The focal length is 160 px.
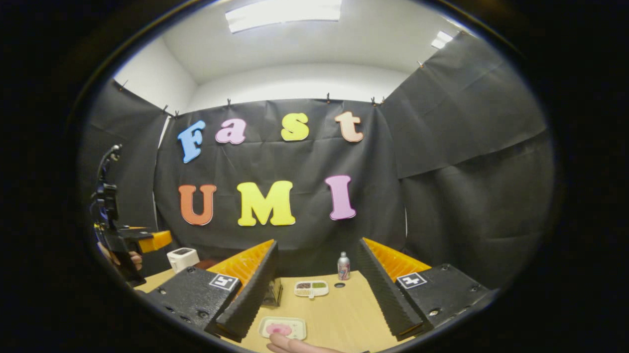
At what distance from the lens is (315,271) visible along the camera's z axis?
0.81m

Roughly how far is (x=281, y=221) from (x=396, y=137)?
0.99m

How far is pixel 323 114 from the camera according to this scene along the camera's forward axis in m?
1.09

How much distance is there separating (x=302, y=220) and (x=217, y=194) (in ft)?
1.82

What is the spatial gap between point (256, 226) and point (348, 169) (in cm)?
68.7

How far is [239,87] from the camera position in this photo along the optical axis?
1.47 meters

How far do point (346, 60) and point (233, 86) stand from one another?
156.4 cm

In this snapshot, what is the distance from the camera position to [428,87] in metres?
0.61

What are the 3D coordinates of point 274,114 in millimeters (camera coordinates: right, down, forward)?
(-292, -511, 1056)

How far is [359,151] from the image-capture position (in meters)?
1.02

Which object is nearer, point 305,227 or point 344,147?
point 305,227

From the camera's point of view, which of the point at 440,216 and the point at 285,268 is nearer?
the point at 440,216

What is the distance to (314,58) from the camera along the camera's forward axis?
1.59 m

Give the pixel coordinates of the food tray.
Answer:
(283, 328)

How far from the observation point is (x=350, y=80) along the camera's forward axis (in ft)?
5.15

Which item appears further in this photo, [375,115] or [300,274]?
[375,115]

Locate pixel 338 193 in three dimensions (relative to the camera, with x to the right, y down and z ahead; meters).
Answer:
(0.143, 0.113, 0.945)

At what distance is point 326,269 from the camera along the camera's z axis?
2.691ft
